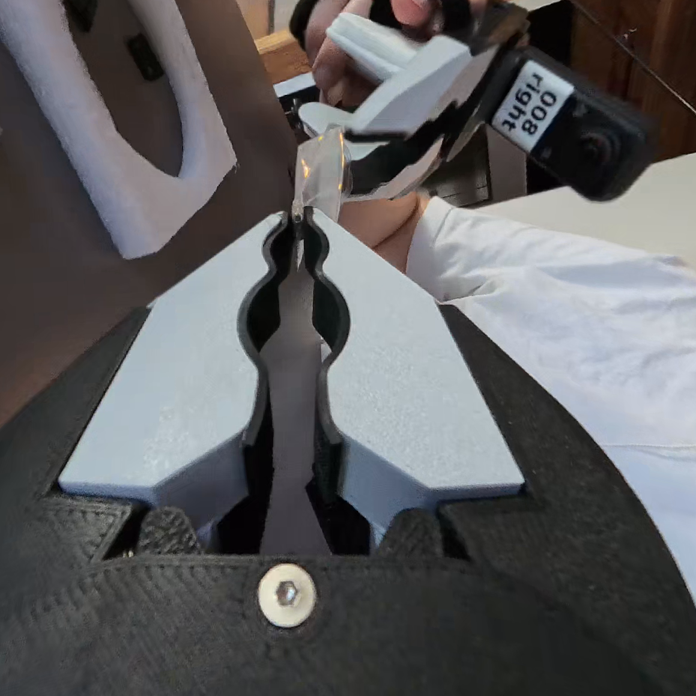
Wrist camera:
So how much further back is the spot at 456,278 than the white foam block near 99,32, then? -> Around 0.248 metres deeper.
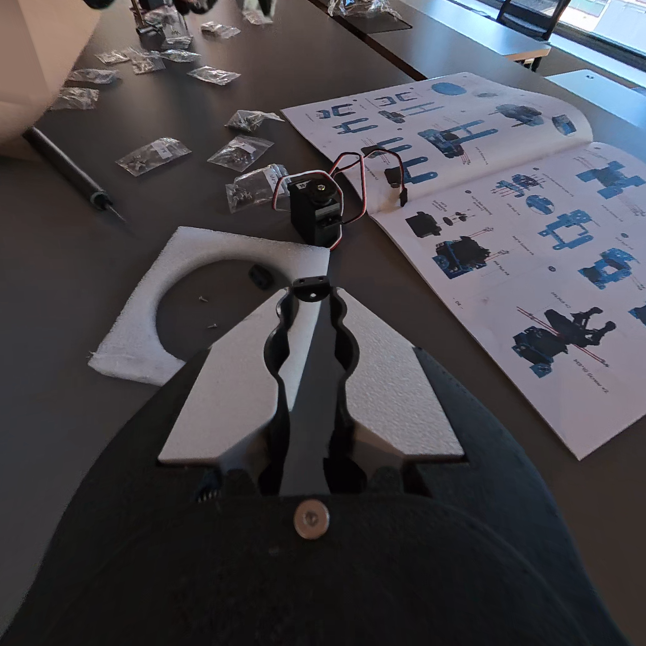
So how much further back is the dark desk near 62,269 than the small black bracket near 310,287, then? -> Around 0.059 metres deeper.
